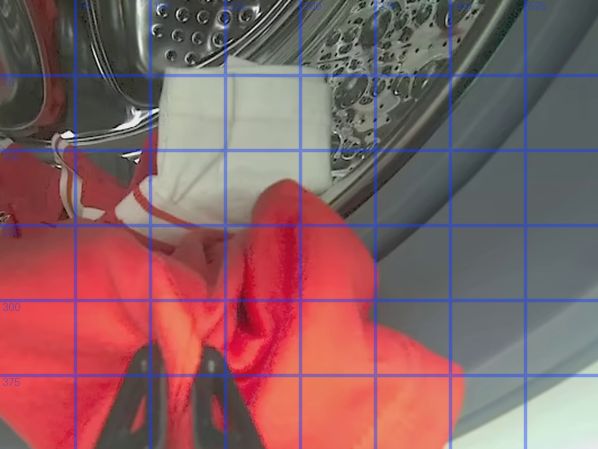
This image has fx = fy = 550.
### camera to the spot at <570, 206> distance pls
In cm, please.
About 11.6 cm.

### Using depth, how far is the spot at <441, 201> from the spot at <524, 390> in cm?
About 4.5 cm.

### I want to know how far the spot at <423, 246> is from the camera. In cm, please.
About 14.1 cm.

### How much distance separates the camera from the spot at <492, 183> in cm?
About 13.0 cm.

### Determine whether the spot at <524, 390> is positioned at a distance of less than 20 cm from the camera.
Yes.

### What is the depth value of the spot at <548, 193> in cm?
About 11.9 cm.

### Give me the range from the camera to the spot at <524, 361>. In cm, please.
About 12.2 cm.

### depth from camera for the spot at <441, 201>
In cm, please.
About 14.1 cm.

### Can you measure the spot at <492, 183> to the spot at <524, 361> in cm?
About 3.7 cm.

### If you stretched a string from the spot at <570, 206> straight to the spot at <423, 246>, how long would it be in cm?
About 3.4 cm.

